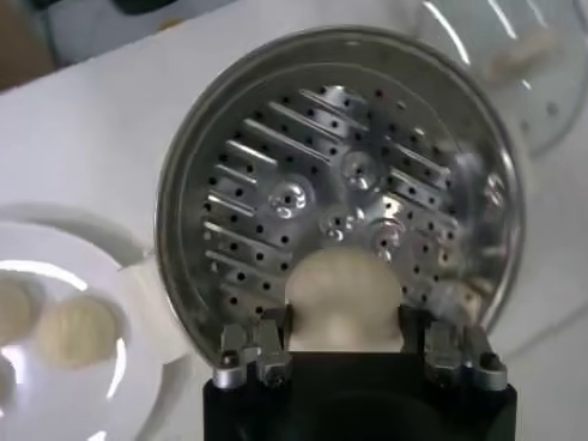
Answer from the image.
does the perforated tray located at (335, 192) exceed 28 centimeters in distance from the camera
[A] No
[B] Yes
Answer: [B]
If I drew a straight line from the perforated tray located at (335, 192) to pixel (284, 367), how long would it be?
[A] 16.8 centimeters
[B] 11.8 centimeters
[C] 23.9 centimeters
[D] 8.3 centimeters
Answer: [C]
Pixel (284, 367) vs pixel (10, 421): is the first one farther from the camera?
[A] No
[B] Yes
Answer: [A]
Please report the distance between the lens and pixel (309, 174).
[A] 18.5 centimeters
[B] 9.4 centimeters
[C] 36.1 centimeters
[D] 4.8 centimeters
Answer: [C]
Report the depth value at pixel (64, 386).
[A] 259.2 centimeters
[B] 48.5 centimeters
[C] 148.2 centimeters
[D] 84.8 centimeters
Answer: [B]
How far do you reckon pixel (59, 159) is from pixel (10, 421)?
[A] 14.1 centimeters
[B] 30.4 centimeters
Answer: [B]
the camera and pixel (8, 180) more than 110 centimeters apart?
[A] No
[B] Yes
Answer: [A]
